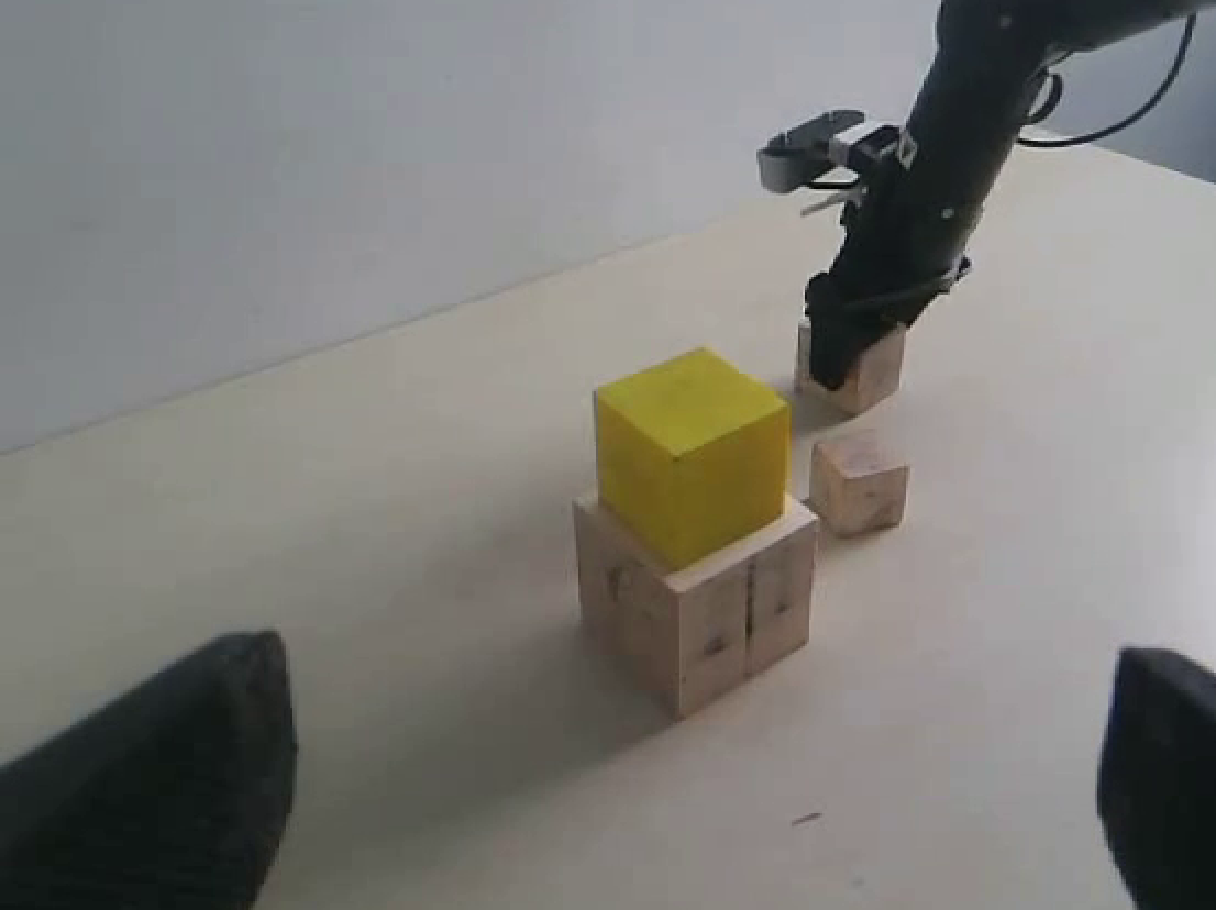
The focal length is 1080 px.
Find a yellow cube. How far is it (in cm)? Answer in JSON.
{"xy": [691, 434], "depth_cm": 42.8}
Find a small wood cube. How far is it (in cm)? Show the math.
Pixel: (858, 478)
Endpoints: (859, 431), (859, 533)
Apparent size = 533 - 431 = 102 px
Real size: about 5.5 cm
Depth = focal length * real size / apparent size = 1080 * 5.5 / 102 = 58.2 cm
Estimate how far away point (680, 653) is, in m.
0.459
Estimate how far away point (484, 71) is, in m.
0.729
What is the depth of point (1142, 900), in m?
0.112
